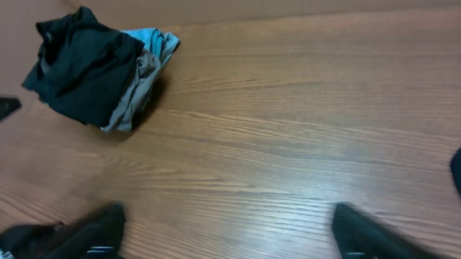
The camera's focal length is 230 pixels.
Operator: I'd like to know the width of the black cloth seen at x=81, y=74. (Unit: centimetres)
Robot: Roughly 22.2 centimetres
Operator: What's the z-distance of the grey garment seen at x=132, y=103 from the camera in centimetres?
Robot: Roughly 59.8 centimetres
